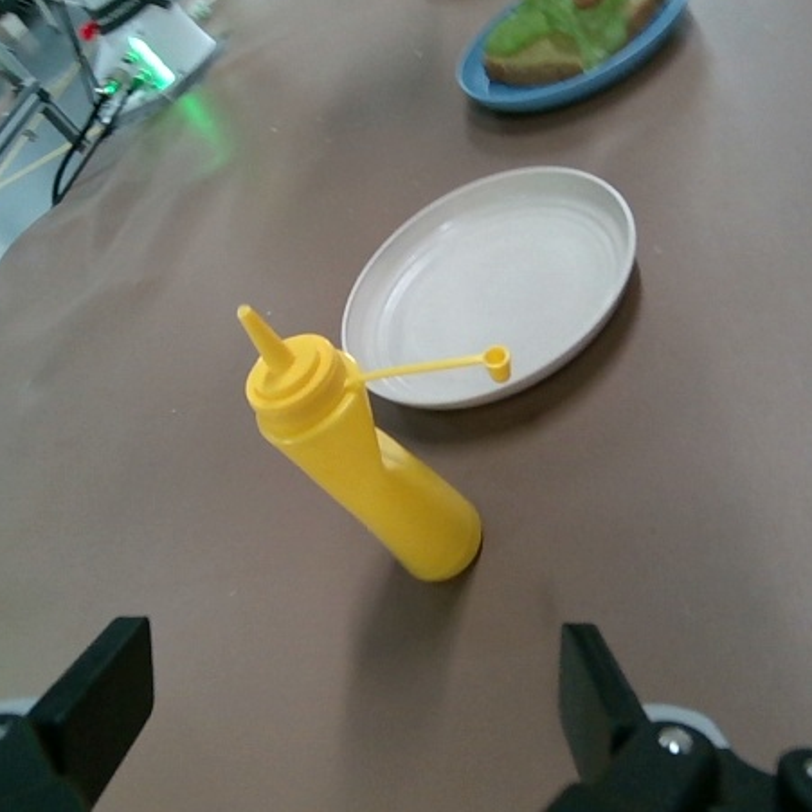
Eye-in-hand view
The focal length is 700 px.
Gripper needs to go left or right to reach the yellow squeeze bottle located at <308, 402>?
From what I can see, left.
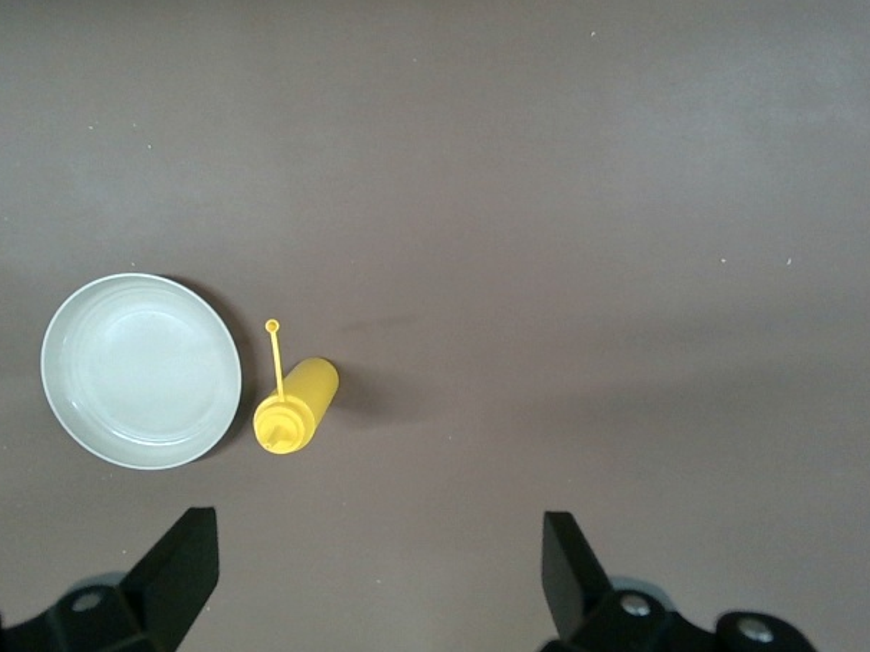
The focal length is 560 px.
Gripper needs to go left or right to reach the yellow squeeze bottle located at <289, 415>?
From what I can see, left.
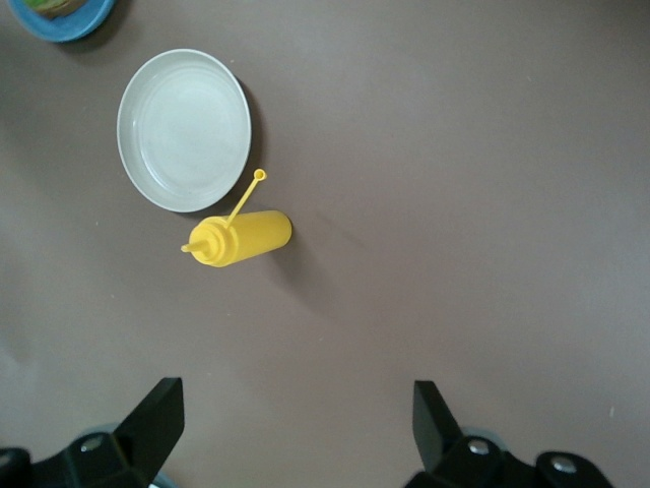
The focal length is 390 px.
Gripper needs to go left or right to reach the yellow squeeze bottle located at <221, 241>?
From what I can see, left.
